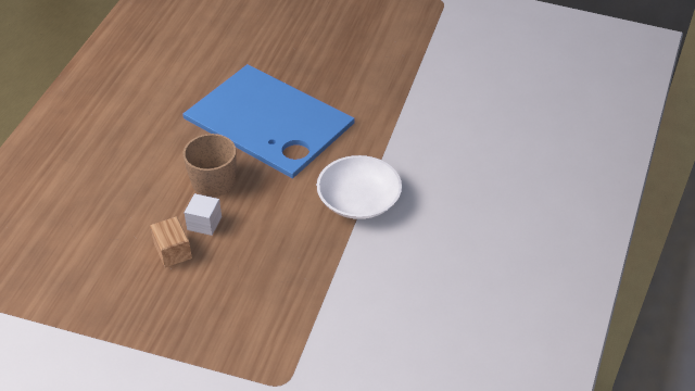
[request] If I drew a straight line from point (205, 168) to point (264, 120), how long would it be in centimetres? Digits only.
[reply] 13.8
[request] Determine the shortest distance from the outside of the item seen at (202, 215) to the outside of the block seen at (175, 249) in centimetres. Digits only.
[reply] 0.9
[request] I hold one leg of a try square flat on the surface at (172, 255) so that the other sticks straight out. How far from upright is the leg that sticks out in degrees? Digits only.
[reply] 90
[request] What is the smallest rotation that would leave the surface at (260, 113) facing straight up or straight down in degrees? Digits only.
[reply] 0
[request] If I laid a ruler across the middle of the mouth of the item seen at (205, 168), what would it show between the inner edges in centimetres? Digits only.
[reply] 5.3
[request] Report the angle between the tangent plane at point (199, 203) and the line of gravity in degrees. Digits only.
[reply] 90
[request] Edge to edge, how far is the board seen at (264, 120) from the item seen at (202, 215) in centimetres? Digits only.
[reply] 9.2
